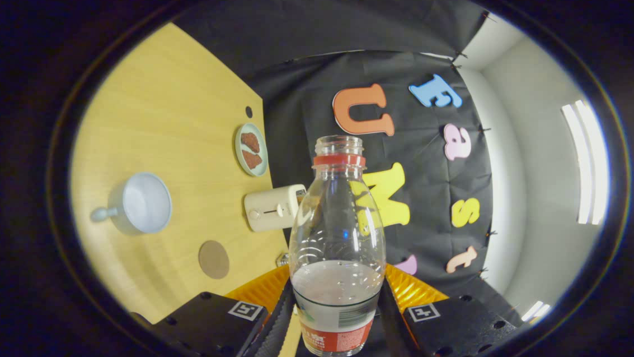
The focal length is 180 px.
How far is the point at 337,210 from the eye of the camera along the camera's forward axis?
93 millimetres

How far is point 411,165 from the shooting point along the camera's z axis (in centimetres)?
86.8

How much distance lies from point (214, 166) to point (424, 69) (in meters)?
1.302

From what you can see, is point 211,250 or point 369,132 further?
point 369,132

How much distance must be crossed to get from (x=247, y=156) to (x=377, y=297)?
614 millimetres

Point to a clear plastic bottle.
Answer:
(337, 235)

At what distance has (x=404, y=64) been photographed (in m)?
0.825

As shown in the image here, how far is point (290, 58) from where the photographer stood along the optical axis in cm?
76.3

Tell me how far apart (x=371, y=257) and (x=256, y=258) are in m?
0.496

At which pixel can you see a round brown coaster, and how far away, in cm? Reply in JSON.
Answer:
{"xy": [214, 259], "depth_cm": 31.4}

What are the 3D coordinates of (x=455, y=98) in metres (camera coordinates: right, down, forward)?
(0.885, -0.642, 0.850)

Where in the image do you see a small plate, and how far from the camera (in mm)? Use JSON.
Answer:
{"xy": [252, 149], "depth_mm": 641}

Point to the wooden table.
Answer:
[164, 95]

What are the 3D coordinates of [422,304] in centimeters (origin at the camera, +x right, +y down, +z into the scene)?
(5.3, 7.4, 6.1)

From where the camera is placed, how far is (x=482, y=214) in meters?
0.865

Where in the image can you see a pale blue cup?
(141,202)

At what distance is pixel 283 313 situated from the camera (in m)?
0.072

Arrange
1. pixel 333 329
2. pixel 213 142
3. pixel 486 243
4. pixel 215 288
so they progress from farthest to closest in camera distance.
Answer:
pixel 486 243 → pixel 213 142 → pixel 215 288 → pixel 333 329

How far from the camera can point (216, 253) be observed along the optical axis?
33.1cm

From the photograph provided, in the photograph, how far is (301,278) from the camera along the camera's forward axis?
0.296 feet

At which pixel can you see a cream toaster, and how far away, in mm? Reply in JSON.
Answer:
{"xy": [273, 208], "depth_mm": 489}

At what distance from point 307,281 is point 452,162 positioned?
44.51 inches

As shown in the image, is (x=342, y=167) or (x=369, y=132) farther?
(x=369, y=132)
